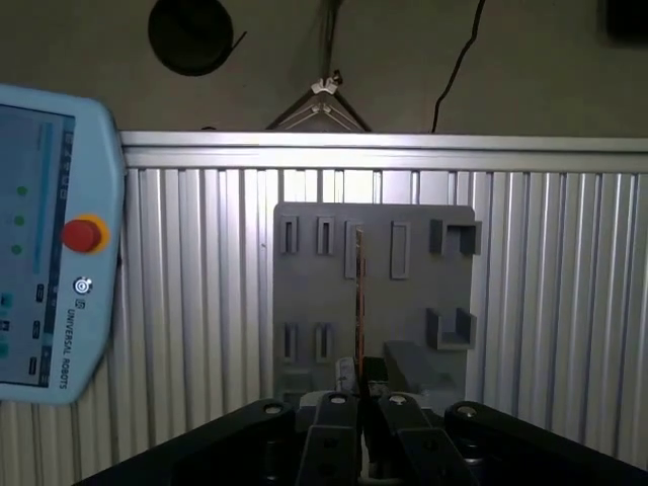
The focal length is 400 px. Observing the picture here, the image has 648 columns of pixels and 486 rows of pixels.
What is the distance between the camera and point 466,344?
15.22 inches

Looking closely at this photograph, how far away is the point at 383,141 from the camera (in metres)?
0.407

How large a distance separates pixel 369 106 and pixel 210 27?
0.515 metres

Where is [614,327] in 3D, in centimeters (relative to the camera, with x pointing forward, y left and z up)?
(43.8, -32.0, -8.9)

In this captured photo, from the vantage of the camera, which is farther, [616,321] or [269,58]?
[269,58]

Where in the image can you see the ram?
[359, 294]

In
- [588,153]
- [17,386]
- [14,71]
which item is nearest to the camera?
[17,386]

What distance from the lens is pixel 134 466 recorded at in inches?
3.24

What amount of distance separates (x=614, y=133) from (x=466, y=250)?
1232 millimetres

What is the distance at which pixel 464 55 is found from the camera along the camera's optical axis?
4.011 ft

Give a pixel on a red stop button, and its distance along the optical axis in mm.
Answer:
(82,236), 350 mm

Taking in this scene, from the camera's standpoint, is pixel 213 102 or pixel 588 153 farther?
pixel 213 102

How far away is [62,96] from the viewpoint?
0.355 metres

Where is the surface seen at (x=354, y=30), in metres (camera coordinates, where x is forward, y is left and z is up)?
(1.191, -0.091, 0.649)

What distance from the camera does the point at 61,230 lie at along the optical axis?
0.370 metres

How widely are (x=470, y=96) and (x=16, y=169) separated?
121.0 centimetres

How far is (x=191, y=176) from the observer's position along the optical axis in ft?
1.316

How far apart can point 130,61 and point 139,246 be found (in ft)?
3.400

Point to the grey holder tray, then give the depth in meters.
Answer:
(415,305), 0.417 meters

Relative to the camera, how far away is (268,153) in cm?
40.3
